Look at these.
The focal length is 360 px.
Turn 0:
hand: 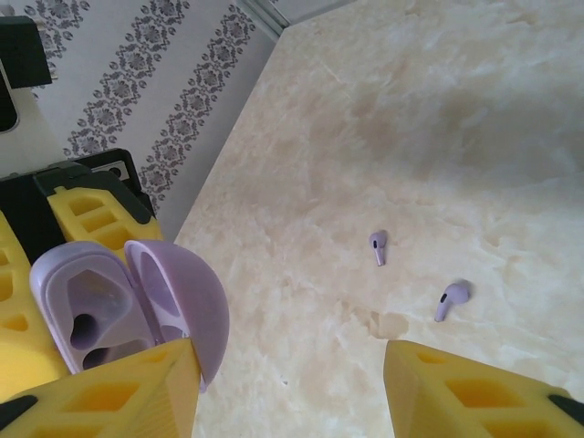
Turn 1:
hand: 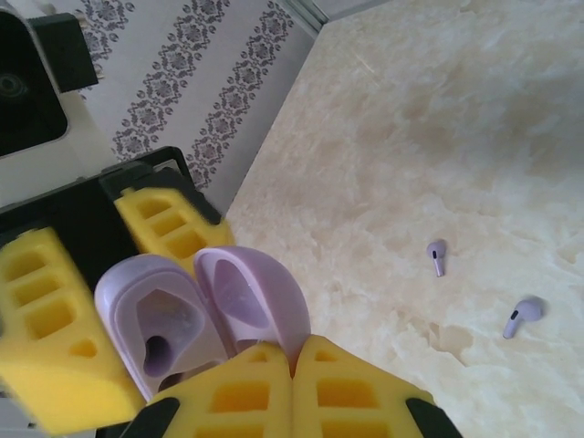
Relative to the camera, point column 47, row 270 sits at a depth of 4 in.
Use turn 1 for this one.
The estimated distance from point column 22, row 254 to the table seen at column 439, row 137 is 15 in.
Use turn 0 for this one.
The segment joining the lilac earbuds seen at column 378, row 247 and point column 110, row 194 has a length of 10 in.
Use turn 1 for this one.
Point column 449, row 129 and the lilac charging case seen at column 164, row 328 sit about 15 in from each other.
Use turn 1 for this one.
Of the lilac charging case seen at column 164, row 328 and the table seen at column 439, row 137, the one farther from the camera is the table.
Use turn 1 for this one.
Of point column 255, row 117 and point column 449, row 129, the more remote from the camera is point column 255, row 117.
